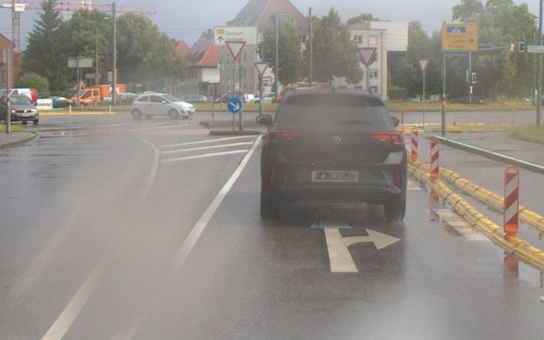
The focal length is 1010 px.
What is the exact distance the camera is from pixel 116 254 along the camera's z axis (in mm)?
9916

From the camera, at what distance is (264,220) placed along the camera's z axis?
38.4 feet

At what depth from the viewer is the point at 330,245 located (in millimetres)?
11174

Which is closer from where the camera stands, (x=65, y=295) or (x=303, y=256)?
(x=65, y=295)

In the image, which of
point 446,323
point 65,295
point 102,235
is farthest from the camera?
point 102,235

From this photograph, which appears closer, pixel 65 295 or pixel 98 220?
pixel 65 295

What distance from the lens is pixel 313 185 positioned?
37.7 feet

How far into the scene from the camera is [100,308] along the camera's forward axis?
287 inches

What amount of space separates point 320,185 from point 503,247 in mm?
2135

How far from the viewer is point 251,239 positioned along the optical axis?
38.0 feet

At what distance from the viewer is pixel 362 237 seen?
11.5 meters

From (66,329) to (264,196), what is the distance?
16.7 feet

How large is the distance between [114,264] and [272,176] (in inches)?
105

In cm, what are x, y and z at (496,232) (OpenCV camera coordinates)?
(241, 64, 1085)

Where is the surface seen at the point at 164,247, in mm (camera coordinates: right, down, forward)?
(-1047, 720, 10043)

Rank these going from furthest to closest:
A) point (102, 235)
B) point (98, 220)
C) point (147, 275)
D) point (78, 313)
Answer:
point (98, 220), point (102, 235), point (147, 275), point (78, 313)

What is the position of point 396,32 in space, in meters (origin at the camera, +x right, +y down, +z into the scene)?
(5.24, -5.51, 42.33)

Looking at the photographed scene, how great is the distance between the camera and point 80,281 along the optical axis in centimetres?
851

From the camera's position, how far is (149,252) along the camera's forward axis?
9940 mm

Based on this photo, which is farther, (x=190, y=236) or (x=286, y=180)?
(x=286, y=180)

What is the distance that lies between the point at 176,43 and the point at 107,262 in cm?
3266

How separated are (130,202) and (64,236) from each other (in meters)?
3.57

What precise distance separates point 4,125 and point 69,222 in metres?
39.6
